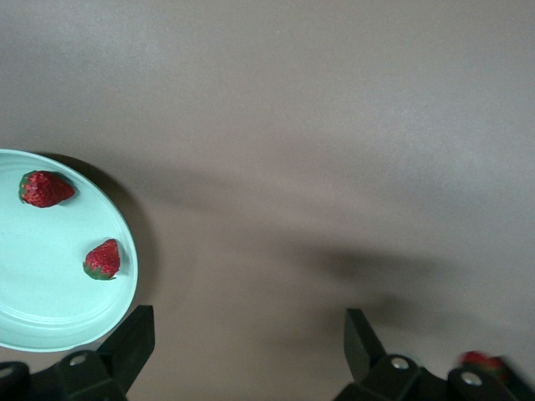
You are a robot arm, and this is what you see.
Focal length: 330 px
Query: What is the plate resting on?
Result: A plain grey-beige surface
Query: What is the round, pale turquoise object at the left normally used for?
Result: Serving or holding food
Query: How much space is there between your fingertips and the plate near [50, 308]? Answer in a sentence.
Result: The fingertips are 10.4 inches from the plate near [50, 308].
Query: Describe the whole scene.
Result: A pale turquoise plate with two red strawberries on it sits at the left edge of a plain grey-beige surface. Two black gripper fingers reach in from the bottom of the photo, and a blurry red object is visible by the right one. The rest of the surface is mostly empty, with soft shadows across it.
